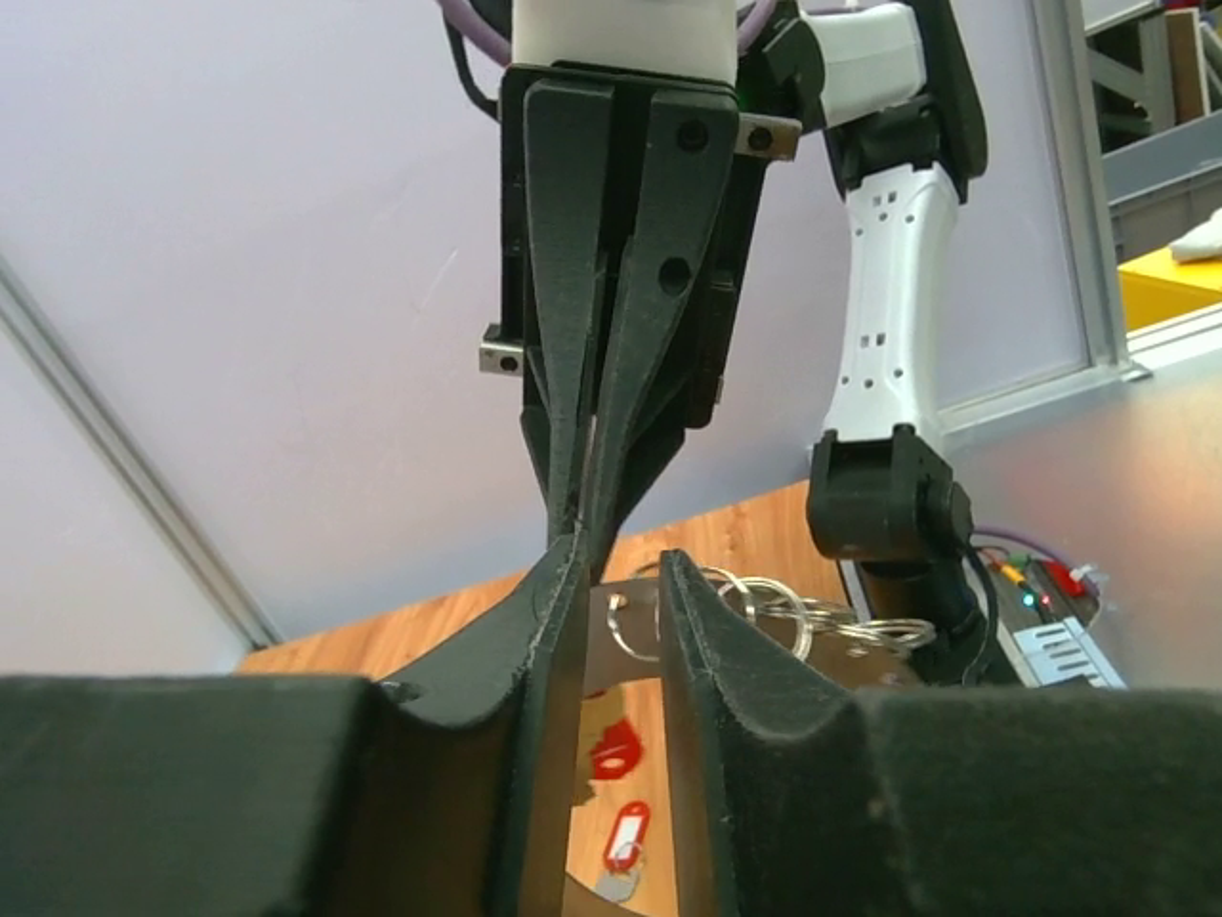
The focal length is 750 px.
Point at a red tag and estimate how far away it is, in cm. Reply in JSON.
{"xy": [625, 841], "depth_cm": 45.1}
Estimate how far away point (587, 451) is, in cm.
18.5
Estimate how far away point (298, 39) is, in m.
0.659
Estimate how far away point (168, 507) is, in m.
0.875
